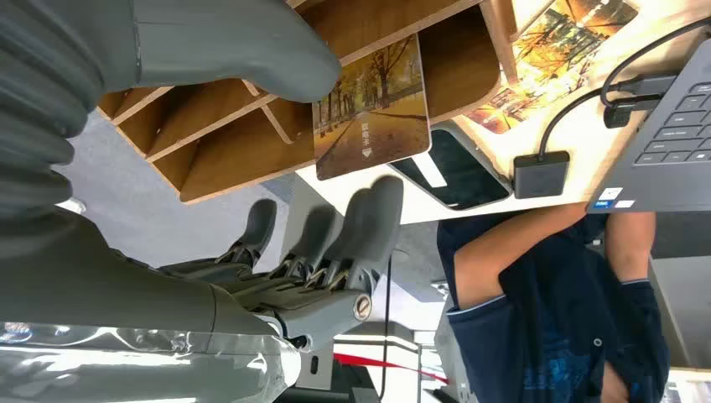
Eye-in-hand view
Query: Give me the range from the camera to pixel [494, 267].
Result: 53.8cm.
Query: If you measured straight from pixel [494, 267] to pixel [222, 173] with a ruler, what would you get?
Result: 46.3cm.
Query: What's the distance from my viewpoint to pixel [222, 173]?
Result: 18.0cm.
